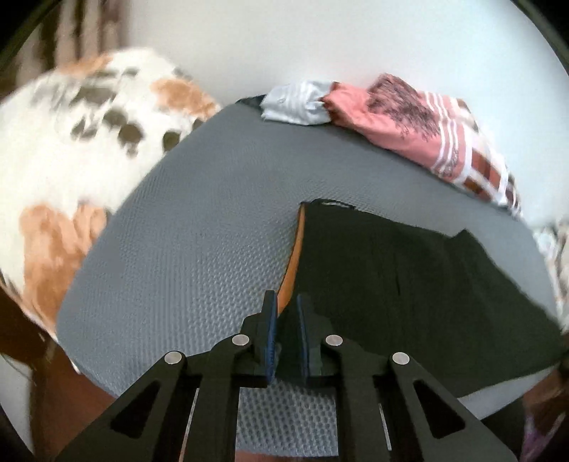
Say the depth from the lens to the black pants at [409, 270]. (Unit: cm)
That's 21.5 centimeters.
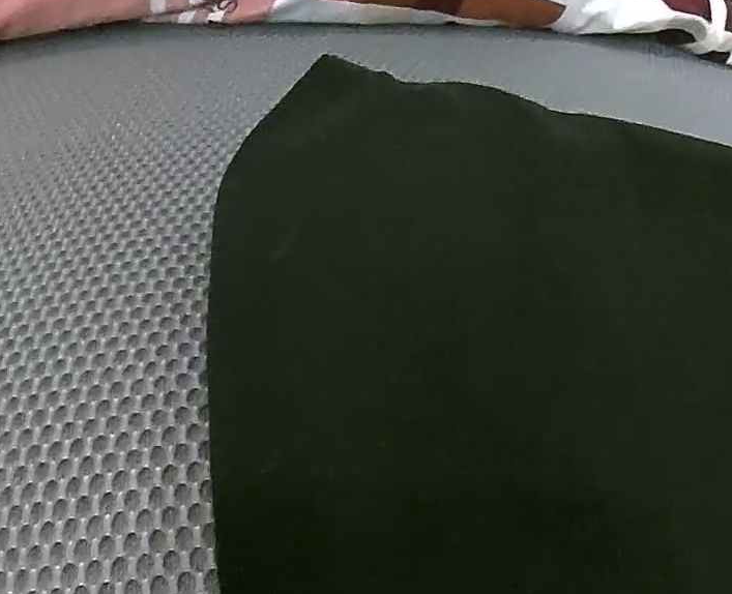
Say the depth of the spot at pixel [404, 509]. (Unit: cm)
That's 10.8 centimeters.
